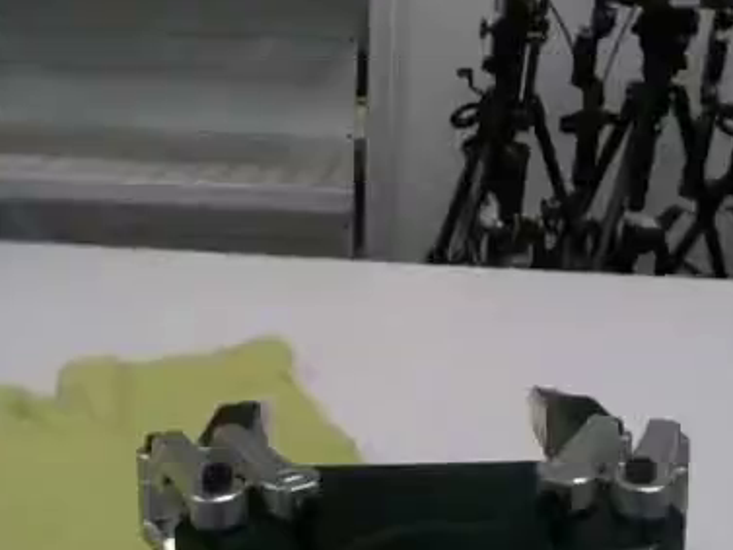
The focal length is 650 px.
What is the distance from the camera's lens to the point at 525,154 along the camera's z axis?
1.030 m

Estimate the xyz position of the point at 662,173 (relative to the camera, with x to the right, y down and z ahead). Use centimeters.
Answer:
(60.6, -20.7, 129.1)

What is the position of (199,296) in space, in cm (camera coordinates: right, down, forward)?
(-13.7, 1.8, 53.8)

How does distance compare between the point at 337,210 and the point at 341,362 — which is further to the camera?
the point at 337,210

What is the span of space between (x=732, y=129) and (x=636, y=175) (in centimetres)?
27.7

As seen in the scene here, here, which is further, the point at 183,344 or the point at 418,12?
the point at 418,12

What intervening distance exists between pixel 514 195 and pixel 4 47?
112.0cm

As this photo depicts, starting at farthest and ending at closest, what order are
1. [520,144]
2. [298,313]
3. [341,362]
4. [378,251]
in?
[378,251] > [520,144] > [298,313] > [341,362]

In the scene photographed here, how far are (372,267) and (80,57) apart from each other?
1085mm

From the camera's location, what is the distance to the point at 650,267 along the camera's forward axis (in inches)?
50.31

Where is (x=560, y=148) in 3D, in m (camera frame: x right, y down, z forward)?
(0.418, -0.271, 1.365)

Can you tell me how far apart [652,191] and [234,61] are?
902 millimetres

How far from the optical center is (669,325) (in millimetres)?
507

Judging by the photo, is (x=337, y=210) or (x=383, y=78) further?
(x=383, y=78)

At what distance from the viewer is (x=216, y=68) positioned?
53.74 inches

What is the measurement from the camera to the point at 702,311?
0.531m

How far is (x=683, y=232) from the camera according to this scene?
1303 millimetres

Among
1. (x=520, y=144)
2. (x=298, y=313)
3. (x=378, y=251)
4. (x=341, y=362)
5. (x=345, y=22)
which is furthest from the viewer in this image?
(x=378, y=251)

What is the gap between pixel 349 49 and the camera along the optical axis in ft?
4.354

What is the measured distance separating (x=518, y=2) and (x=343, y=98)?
48.1 centimetres

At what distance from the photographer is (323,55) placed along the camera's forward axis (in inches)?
52.65

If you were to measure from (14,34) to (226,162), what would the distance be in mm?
582

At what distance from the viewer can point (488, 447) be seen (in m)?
0.364
